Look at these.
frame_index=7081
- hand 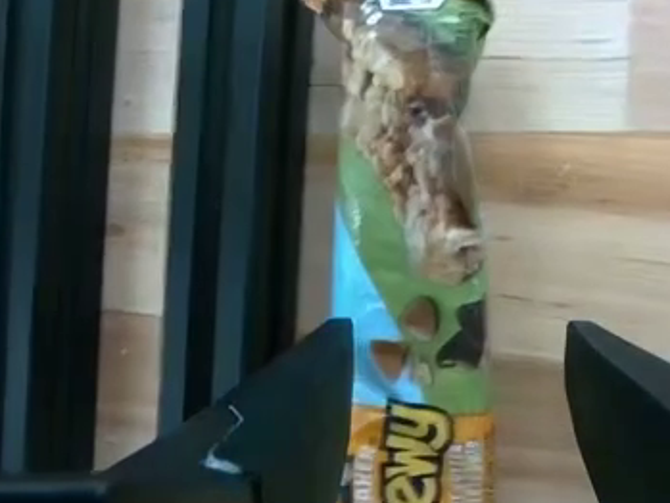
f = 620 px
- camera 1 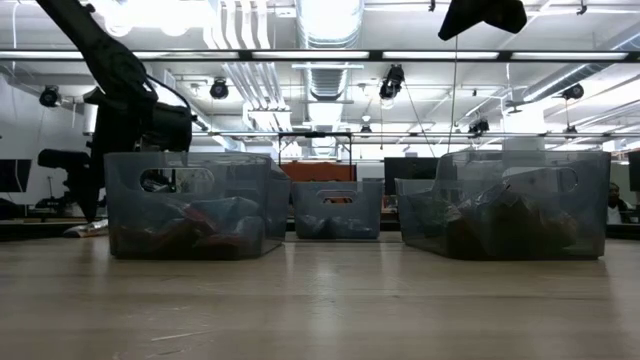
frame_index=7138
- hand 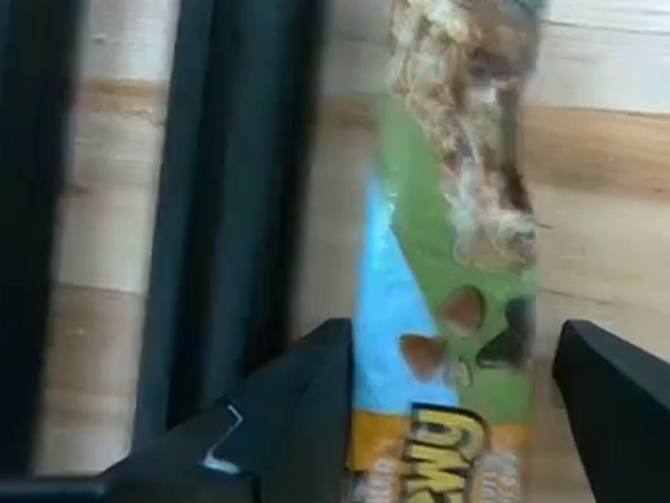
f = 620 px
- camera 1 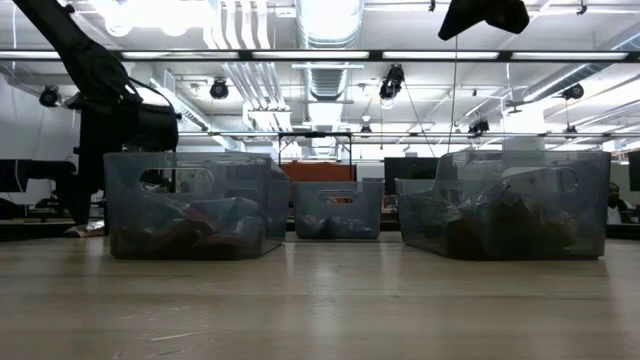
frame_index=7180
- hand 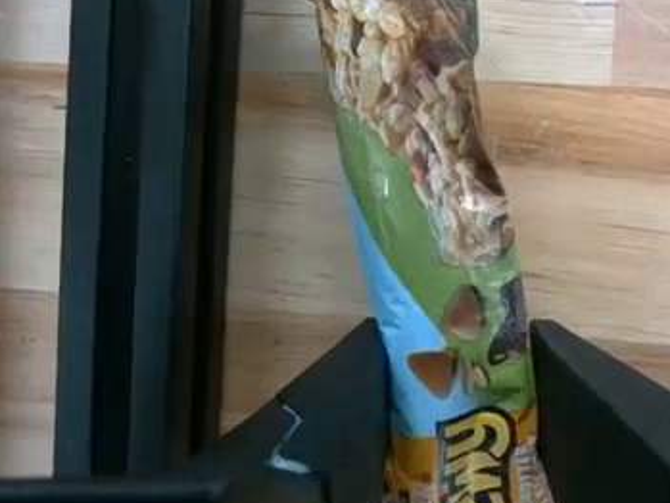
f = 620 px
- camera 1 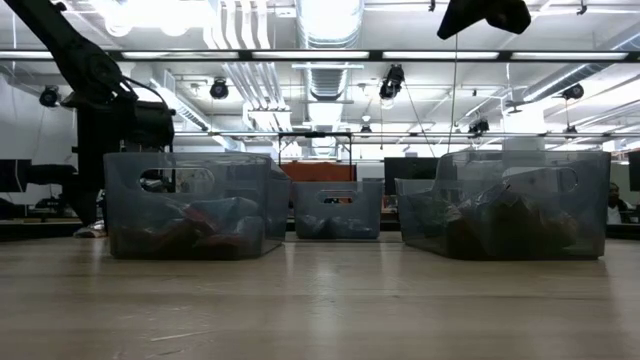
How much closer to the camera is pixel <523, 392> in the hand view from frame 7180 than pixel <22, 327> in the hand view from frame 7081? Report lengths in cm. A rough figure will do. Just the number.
6
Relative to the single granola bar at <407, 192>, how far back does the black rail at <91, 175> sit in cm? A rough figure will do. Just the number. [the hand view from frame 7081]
5
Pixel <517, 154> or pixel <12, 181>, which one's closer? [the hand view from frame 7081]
pixel <517, 154>
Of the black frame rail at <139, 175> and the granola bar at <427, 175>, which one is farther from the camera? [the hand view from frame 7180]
black frame rail
